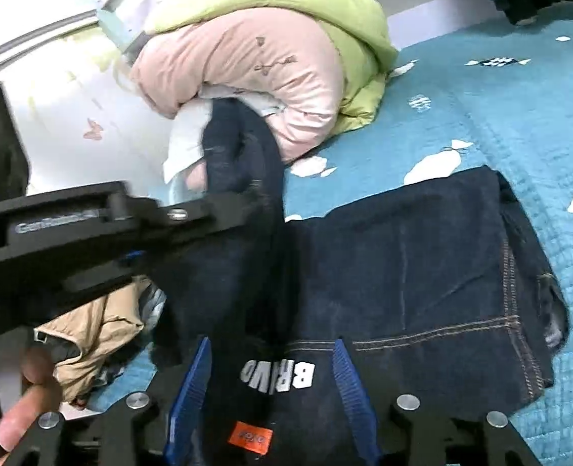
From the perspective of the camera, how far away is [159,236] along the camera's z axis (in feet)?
0.37

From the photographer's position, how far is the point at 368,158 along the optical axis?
1.647 ft

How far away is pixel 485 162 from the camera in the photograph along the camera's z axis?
33.0cm

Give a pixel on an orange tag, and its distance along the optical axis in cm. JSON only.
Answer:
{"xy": [251, 437], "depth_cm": 20.9}

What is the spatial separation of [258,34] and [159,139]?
28.34 inches

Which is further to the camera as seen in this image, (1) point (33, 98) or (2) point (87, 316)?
(1) point (33, 98)

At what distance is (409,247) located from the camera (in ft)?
0.88

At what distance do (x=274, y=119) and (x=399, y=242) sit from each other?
437mm

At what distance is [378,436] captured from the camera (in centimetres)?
6.1

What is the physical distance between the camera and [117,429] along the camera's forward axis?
0.06 m

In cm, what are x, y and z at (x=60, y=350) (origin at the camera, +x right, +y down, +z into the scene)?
(-36.4, 18.2, 37.7)

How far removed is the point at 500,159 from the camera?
1.029 ft

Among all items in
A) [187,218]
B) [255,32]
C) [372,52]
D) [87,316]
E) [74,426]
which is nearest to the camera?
[74,426]

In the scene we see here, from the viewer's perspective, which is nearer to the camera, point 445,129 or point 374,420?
point 374,420

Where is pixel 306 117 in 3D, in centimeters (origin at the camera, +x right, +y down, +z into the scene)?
(4.0, -22.4, 57.4)

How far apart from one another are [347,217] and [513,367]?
0.725 ft

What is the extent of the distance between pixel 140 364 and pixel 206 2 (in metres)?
0.79

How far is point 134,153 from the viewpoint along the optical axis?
0.99 metres

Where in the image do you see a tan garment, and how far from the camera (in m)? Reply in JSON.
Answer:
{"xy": [93, 335], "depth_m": 0.392}
